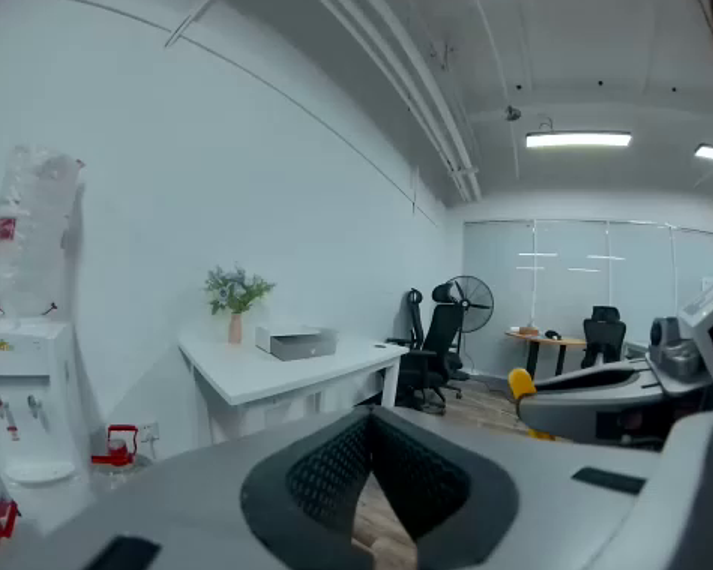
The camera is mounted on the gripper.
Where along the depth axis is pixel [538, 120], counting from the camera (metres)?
2.03 meters
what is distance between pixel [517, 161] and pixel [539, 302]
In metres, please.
2.02 meters
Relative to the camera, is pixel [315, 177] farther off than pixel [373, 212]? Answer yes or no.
no
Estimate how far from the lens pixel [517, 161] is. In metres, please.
2.51 meters
